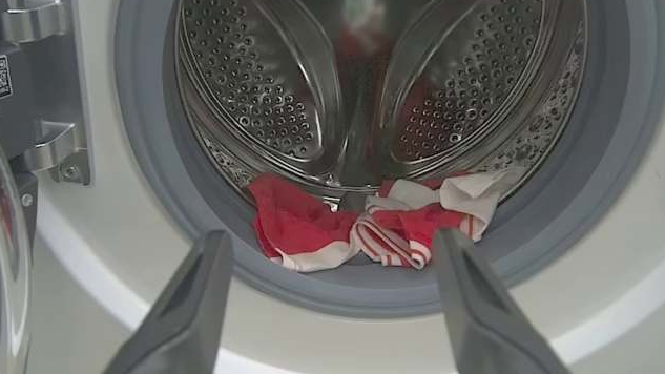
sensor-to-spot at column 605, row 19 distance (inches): 12
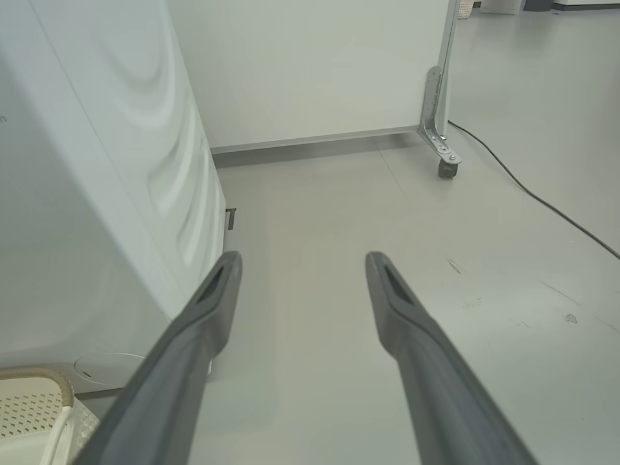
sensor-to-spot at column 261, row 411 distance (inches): 18
